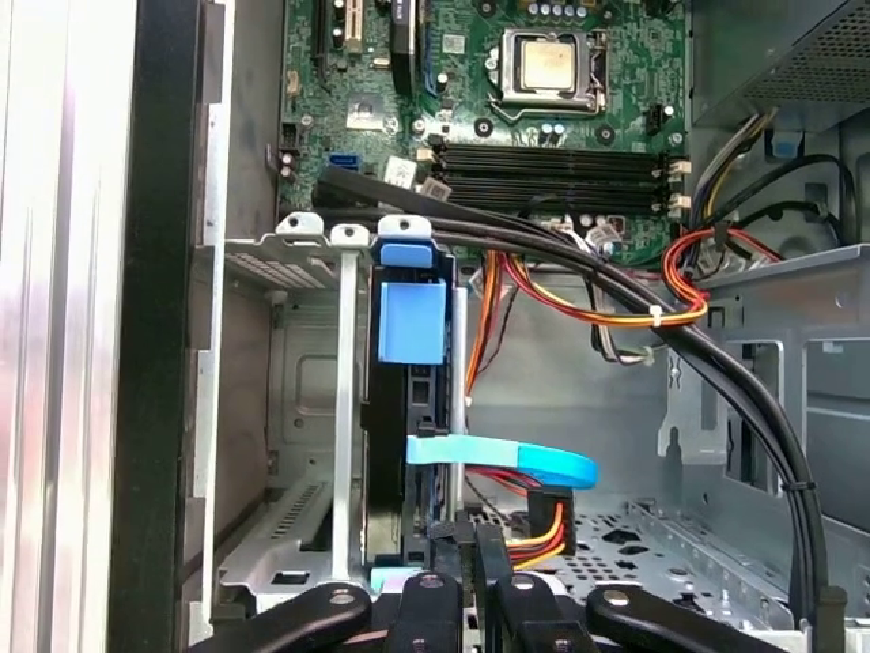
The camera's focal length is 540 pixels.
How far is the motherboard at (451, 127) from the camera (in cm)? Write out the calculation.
Physical size ≈ 24.4 cm
Opposite edges: (281, 124), (685, 132)
Apparent size = √((685 - 281)² + (132 - 124)²) = 404 px
Distance from the camera = focal length × physical size / apparent size = 540 × 24.4 / 404 = 32.6 cm
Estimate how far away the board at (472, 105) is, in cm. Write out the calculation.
Physical size ≈ 24.6 cm
Opposite edges: (282, 105), (684, 105)
Apparent size = 684 - 282 = 402 px
Distance from the camera = focal length × physical size / apparent size = 540 × 24.6 / 402 = 33.0 cm
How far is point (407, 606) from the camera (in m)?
0.098
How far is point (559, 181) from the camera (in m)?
0.318
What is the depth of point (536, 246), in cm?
25.8
